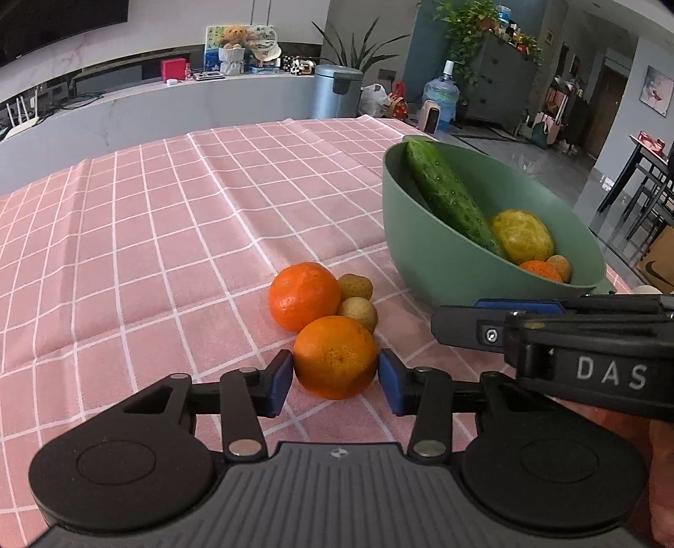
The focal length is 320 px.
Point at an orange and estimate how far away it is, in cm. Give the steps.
Location: (335, 350)
Edge pixels: (335, 315), (335, 399)
Apparent span = 399 - 315 = 84 px
True span ≈ 4.3 cm
Distance from the camera = focal length × true span / apparent span = 320 × 4.3 / 84 = 16.4 cm
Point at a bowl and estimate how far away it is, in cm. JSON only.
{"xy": [445, 269], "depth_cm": 17.5}
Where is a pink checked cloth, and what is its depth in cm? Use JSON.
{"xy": [141, 261], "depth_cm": 21.4}
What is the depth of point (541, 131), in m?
2.802
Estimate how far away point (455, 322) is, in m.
0.127
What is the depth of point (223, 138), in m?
0.401
